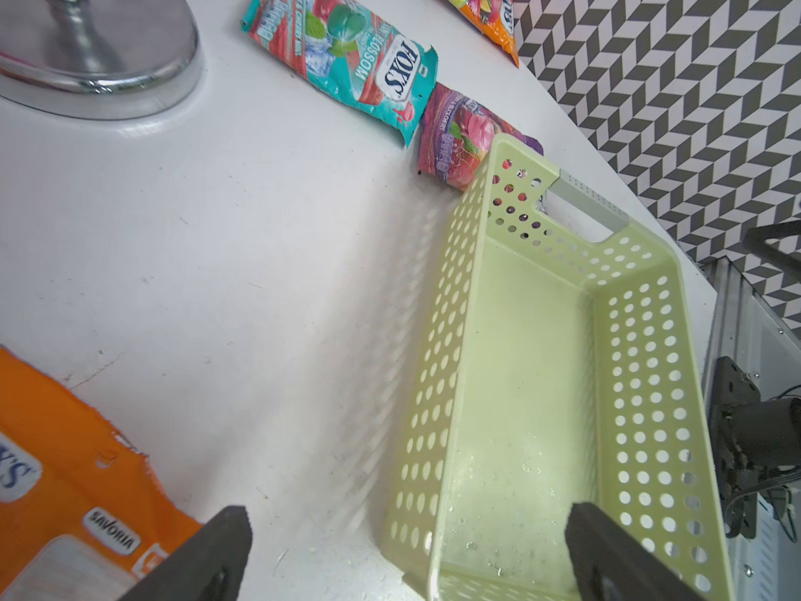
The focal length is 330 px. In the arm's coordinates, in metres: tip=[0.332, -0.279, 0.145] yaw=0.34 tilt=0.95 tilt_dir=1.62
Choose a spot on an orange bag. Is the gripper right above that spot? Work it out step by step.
Orange bag: pixel (3, 494)
Where the gripper would land: (315, 497)
Gap right in the picture ≈ -0.127 m
Gap up in the picture ≈ 0.004 m
Picture right, in the arm's axes = (cos(yaw), sin(yaw)) = (cos(0.34), sin(0.34)) = (0.943, 0.333)
Picture up, in the arm's axes = (-sin(yaw), cos(yaw)) = (-0.333, 0.943)
Move = gap right × picture right + gap up × picture up = -0.127 × (0.943, 0.333) + 0.004 × (-0.333, 0.943) = (-0.121, -0.039) m
Target = tip + move = (0.332, -0.279) + (-0.121, -0.039) = (0.211, -0.318) m
Length of the move = √((-0.121)² + (-0.039)²) = 0.127 m
Lined up (within 0.02 m)? 0.127 ≥ 0.02, so no
